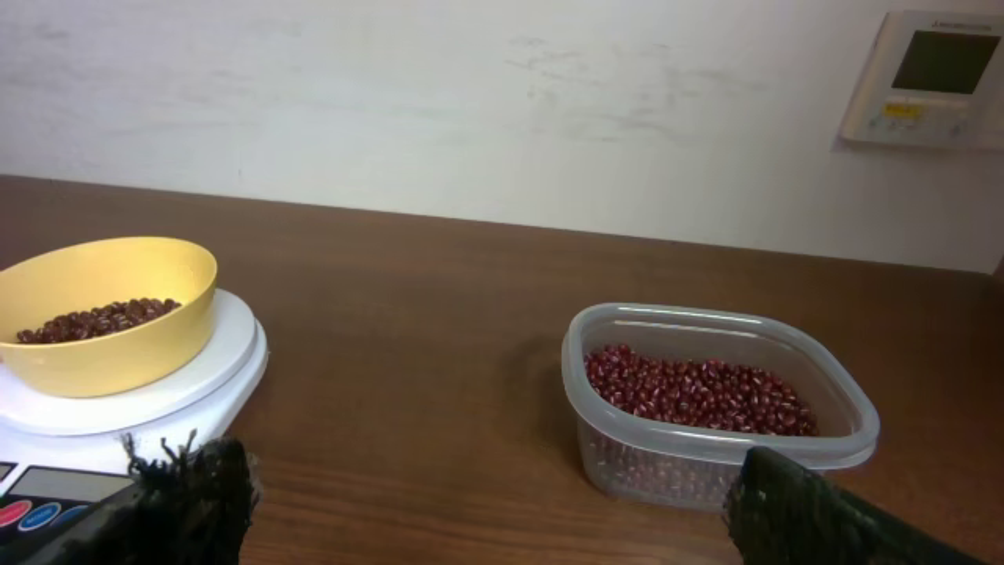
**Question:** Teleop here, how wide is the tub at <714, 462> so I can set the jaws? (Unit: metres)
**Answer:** 0.153m

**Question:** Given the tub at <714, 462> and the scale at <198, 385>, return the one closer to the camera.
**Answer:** the tub

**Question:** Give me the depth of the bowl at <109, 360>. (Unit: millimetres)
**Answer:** 259mm

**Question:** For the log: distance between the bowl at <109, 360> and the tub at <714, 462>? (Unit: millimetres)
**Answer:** 305mm

